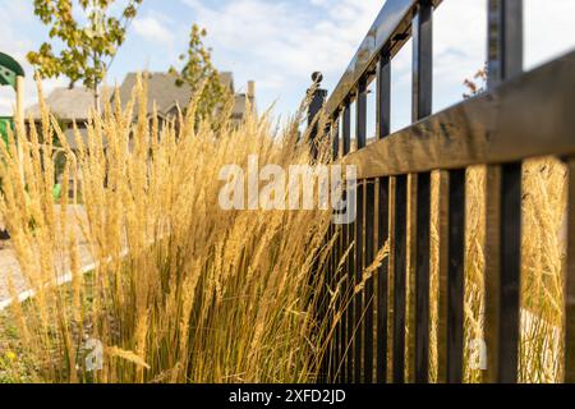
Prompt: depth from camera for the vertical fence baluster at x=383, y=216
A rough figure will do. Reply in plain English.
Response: The vertical fence baluster at x=383, y=216 sits 3.2 m from the camera.

